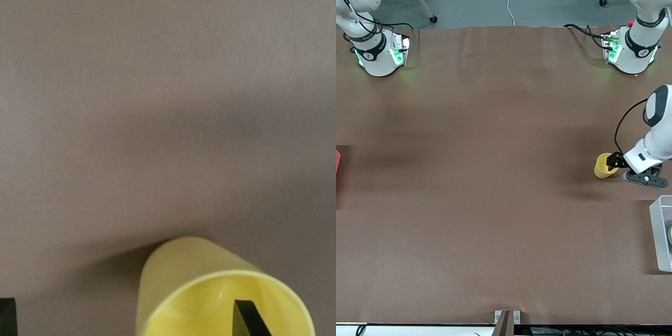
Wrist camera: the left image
What is the forward (approach-axis) distance from the jaw tips to the yellow cup seen at (209, 319)? No need to be exact.
Answer:
5 cm
Tell me if the yellow cup seen at (209, 319) is further right than the fingers.
Answer:
yes
